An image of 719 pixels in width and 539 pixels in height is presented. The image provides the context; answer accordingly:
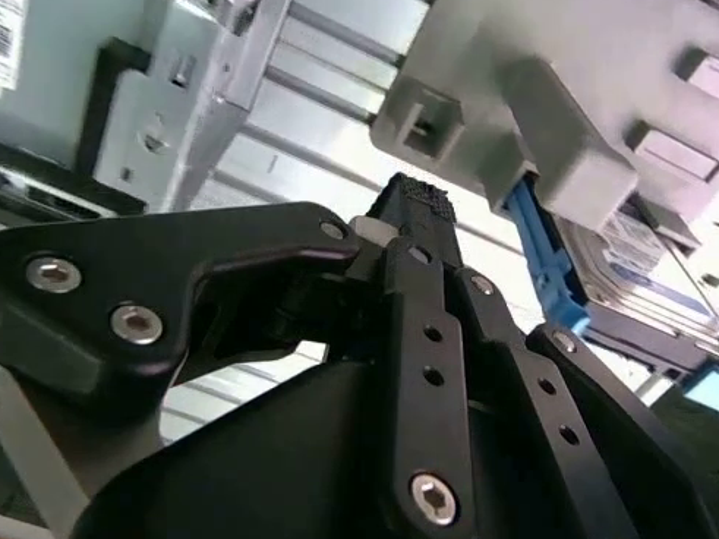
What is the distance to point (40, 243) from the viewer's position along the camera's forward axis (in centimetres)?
7.7

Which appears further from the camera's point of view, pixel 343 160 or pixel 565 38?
pixel 343 160

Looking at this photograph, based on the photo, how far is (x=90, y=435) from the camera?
69 millimetres

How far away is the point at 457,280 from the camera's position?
0.126 meters

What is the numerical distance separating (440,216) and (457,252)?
0.71 inches

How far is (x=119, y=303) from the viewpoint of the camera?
0.243 ft

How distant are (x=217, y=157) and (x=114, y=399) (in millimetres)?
242

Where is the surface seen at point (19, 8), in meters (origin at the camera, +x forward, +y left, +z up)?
(0.180, 0.107, 0.082)

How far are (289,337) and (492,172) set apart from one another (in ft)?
0.887

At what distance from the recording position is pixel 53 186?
0.205m

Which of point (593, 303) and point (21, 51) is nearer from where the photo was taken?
point (21, 51)

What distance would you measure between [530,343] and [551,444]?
39mm

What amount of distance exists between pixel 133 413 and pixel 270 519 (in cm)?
2.2

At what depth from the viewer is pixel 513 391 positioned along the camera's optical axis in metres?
0.093

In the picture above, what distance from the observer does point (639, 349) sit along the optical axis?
24.5 centimetres

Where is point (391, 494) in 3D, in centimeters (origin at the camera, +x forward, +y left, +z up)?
(6.2, -0.3, -2.4)

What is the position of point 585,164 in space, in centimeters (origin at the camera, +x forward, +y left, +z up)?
(20.9, -8.3, 3.8)

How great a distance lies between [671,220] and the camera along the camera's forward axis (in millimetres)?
350

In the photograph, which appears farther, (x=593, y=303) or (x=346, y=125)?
(x=346, y=125)

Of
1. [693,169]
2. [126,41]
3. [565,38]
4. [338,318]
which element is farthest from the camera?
[693,169]

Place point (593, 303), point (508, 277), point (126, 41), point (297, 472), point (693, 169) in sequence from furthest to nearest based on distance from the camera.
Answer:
point (508, 277) → point (693, 169) → point (593, 303) → point (126, 41) → point (297, 472)

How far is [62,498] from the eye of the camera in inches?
2.55

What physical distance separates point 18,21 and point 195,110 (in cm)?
6.4
